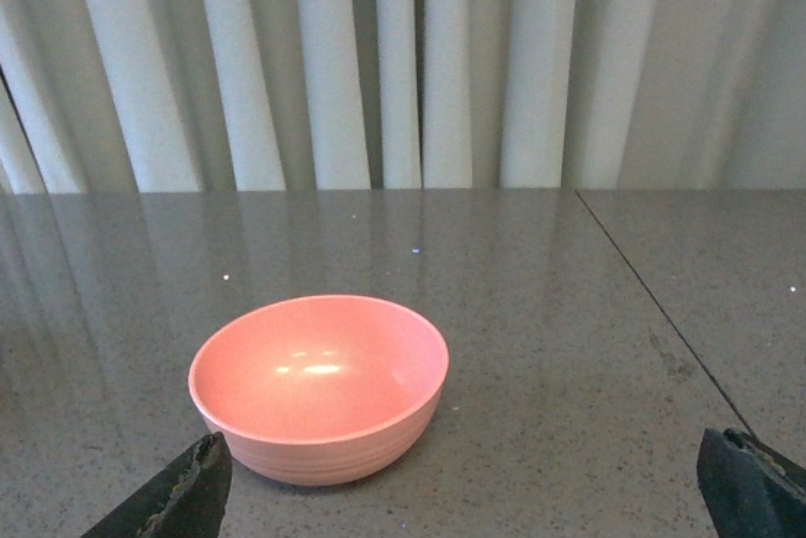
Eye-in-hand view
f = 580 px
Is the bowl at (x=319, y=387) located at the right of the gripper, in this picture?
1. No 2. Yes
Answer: 1
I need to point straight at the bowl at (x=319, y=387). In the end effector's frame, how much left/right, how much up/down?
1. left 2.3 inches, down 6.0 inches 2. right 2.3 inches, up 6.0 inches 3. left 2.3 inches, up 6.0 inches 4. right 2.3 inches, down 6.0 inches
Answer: 1
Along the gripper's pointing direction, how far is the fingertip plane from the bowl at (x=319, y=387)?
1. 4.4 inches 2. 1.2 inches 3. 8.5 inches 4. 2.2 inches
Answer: 3
